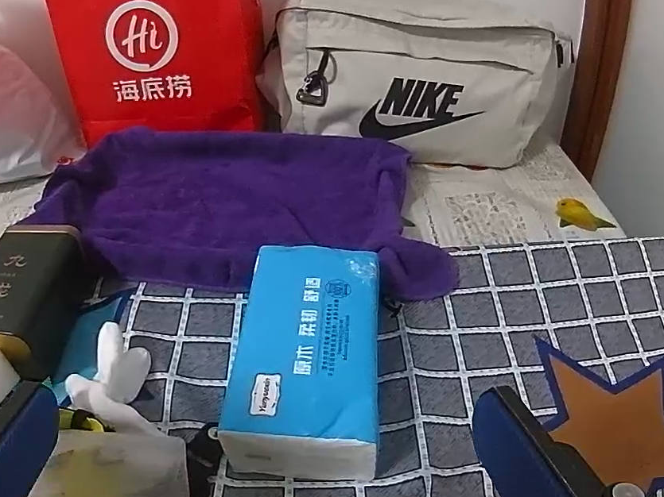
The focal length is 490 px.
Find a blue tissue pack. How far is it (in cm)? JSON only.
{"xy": [302, 393], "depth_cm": 26.3}
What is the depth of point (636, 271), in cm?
36.2
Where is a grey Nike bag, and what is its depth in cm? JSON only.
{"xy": [456, 78], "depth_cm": 49.0}
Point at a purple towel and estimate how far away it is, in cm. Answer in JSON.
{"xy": [165, 206], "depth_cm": 50.0}
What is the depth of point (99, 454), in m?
0.244
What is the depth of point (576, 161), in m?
0.685
